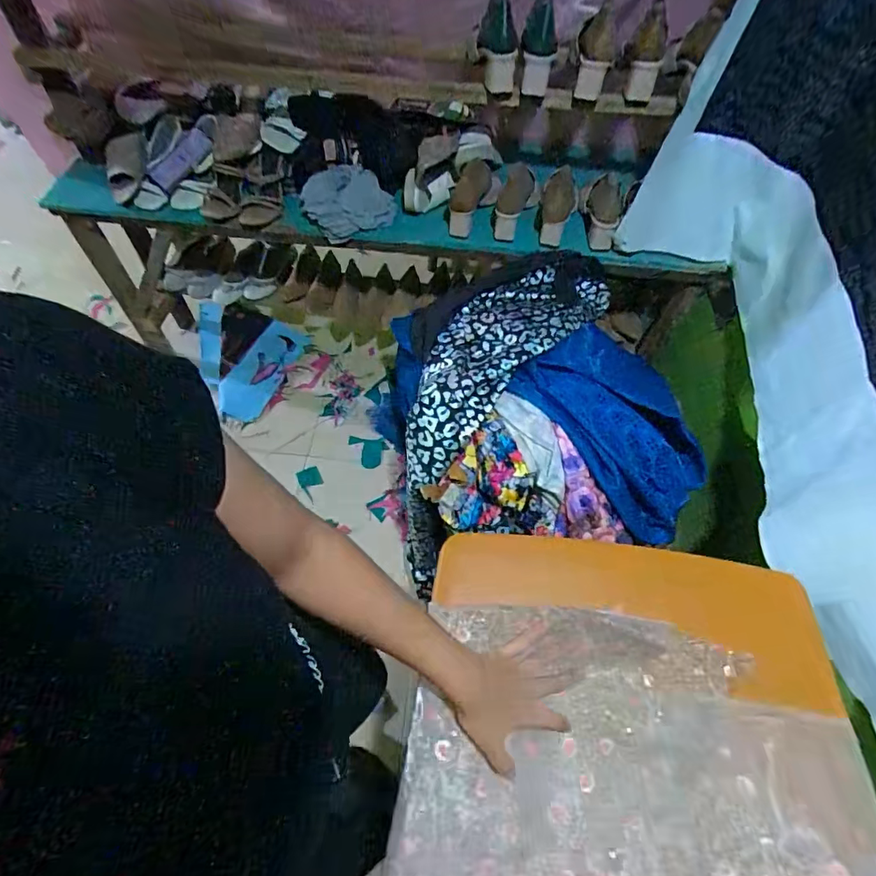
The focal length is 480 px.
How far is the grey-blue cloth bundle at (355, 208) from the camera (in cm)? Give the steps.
Edge pixels: (329, 165), (383, 228)
Actual size ≈ 18.5 cm
Apparent size = √((383 − 329)² + (228 − 165)²) = 83 px
Depth = focal length × actual size ÷ apparent size = 480 × 18.5 ÷ 83 = 107.0 cm
